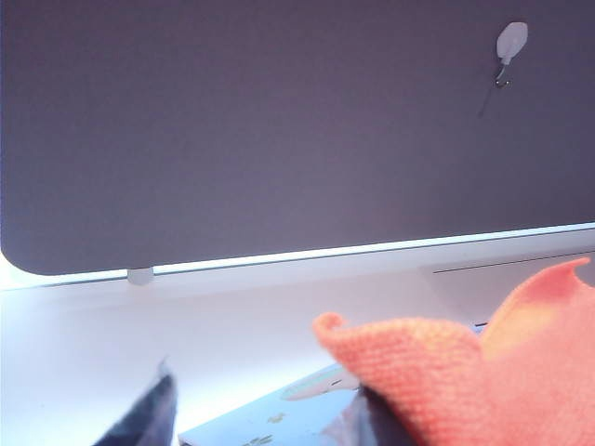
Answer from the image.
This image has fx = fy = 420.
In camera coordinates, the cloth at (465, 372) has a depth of 76 mm.
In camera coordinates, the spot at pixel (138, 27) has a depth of 264 mm.
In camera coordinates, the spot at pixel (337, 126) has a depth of 360 mm.
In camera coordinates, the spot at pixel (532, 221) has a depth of 558 mm.
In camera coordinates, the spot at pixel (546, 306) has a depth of 212 mm.
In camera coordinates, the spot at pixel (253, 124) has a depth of 332 mm.
